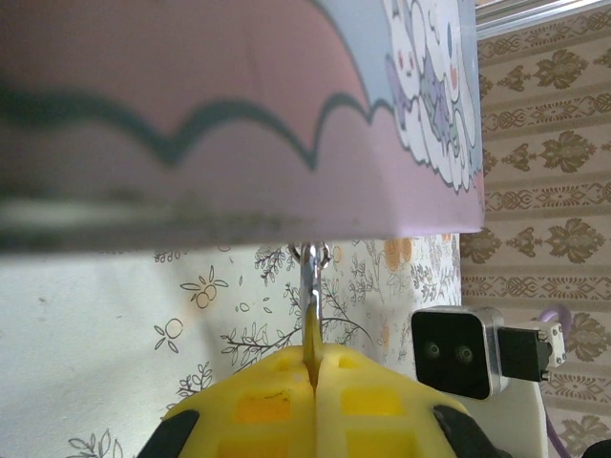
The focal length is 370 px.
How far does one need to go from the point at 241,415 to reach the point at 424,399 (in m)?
0.03

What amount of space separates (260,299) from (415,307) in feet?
0.76

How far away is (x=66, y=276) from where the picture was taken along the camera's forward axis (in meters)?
0.08

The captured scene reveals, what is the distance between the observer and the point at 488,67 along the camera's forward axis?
2.168 ft

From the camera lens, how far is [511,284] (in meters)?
0.59

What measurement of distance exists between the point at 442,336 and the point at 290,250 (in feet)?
0.31

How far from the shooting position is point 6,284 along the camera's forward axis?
0.232ft

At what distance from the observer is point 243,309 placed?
0.13 metres

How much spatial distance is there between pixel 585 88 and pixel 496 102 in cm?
12.5

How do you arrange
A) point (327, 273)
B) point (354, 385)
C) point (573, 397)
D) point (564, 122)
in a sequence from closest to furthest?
point (354, 385) → point (327, 273) → point (573, 397) → point (564, 122)

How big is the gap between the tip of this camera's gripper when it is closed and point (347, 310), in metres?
0.12

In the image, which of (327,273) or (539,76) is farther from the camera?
(539,76)

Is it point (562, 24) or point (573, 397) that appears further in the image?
point (562, 24)

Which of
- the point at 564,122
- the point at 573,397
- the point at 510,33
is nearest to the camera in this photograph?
the point at 573,397

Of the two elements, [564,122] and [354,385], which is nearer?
[354,385]

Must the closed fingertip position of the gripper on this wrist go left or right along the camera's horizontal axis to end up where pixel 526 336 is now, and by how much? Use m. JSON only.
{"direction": "right", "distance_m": 0.099}

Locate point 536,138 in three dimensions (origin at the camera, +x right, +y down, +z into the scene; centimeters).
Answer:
(37.2, -14.9, 60.3)

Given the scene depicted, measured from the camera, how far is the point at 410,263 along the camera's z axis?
0.32 meters

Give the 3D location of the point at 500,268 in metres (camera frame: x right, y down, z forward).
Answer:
(0.311, 0.063, 0.599)

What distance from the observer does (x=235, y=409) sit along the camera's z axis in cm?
6.6

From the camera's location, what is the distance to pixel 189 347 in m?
0.11

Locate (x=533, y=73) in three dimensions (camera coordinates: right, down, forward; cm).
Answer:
(37.9, -26.3, 62.1)

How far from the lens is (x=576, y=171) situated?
56.9 centimetres

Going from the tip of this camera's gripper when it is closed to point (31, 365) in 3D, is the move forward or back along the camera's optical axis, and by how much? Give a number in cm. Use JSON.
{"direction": "back", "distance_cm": 2.0}

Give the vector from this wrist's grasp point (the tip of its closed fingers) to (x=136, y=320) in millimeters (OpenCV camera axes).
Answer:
(-46, -11, 1)

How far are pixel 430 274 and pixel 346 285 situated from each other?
0.22 meters

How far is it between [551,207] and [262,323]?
596mm
